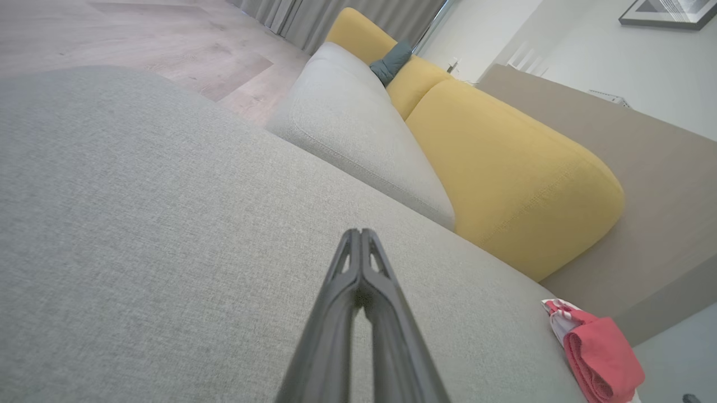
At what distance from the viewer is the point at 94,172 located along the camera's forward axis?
0.653 feet

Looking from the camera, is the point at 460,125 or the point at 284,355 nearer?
the point at 284,355

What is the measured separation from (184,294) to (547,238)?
2.707ft

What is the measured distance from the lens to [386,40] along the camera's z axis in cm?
244.2

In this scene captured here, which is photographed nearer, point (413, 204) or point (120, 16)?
point (413, 204)

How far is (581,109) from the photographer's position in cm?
101.6

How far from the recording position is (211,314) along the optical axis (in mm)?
175

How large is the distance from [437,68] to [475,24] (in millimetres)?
813

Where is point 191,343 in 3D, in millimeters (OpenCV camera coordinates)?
(-98, 77, 158)

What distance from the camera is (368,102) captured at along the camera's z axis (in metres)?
1.068

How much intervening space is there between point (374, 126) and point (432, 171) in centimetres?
26.5

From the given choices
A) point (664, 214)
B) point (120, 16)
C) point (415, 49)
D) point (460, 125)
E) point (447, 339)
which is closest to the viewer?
point (447, 339)

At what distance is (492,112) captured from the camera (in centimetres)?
97.9

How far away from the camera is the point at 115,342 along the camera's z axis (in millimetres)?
139

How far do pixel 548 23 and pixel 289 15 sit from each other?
2653 millimetres

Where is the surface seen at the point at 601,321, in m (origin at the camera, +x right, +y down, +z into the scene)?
(0.401, 0.178, 0.435)

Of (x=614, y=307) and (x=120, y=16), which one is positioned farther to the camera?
(x=120, y=16)

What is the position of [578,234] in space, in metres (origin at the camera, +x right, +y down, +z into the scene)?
(0.591, 0.056, 0.720)

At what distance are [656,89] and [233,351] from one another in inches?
65.12

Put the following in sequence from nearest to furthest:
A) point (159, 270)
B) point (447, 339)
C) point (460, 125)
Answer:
point (159, 270)
point (447, 339)
point (460, 125)

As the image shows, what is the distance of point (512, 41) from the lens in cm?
162.0

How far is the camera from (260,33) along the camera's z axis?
2615mm

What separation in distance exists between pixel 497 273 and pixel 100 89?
626 mm
